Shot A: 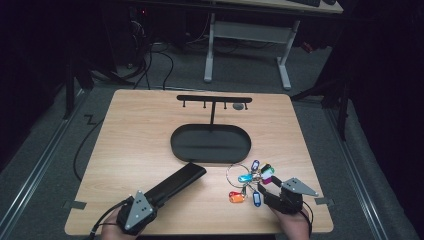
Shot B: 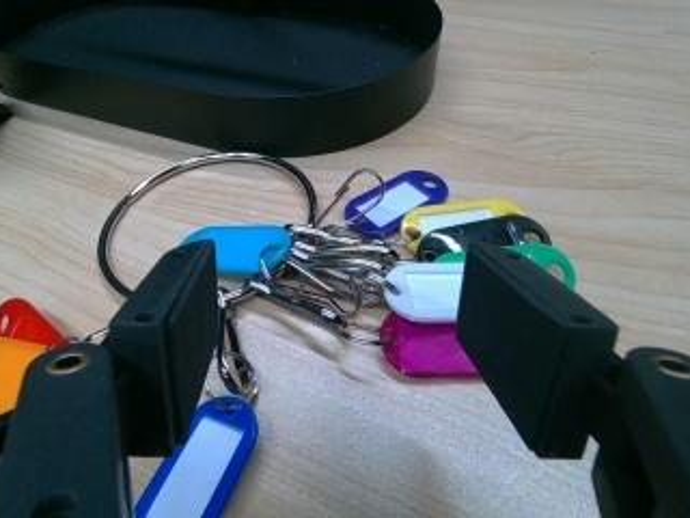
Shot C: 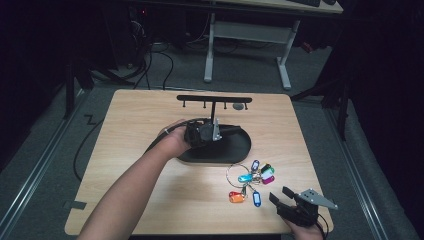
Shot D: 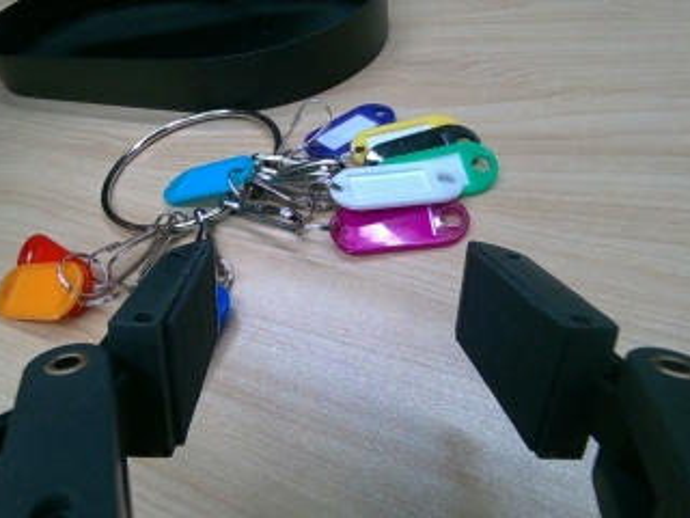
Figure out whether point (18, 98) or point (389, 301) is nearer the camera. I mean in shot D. Point (389, 301)
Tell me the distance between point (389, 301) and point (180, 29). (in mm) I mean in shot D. Approximately 286 mm
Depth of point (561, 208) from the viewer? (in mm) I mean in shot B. Approximately 187 mm
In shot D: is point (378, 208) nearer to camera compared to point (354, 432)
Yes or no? No
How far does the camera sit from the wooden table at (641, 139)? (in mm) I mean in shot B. Approximately 219 mm
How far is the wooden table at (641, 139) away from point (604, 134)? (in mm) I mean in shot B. Approximately 15 mm
